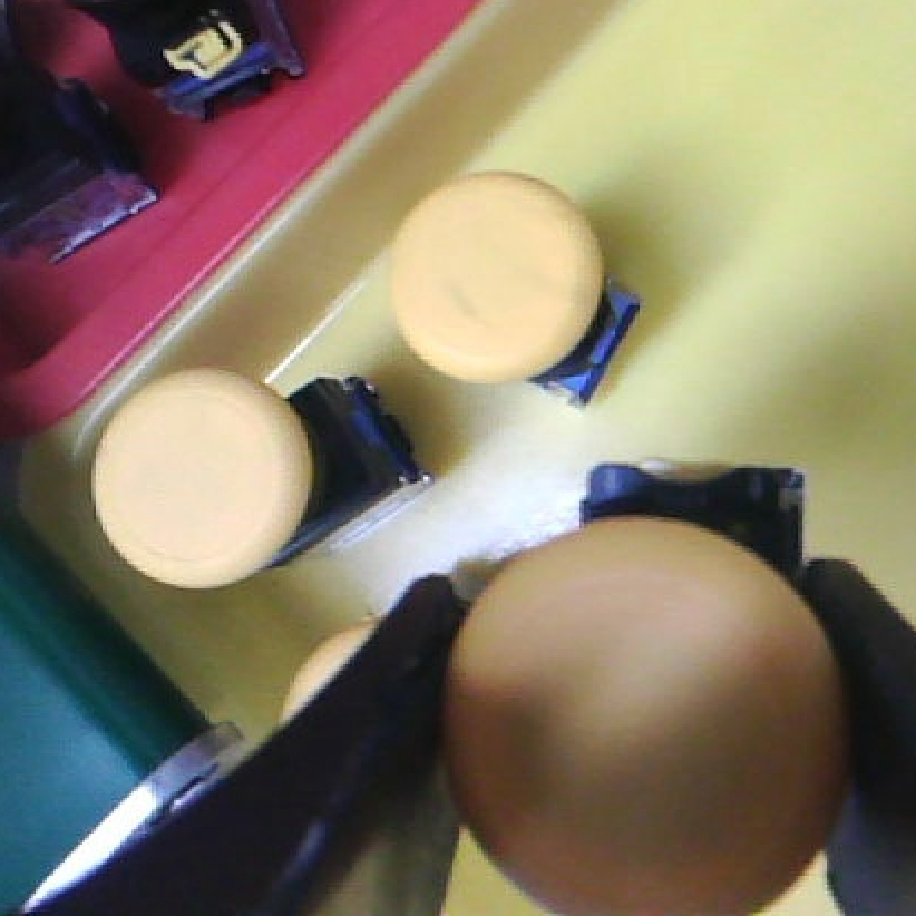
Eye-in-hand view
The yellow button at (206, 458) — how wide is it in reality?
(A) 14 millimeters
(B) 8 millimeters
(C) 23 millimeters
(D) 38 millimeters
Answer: (D)
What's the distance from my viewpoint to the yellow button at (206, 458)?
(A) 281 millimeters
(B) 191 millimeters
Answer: (B)
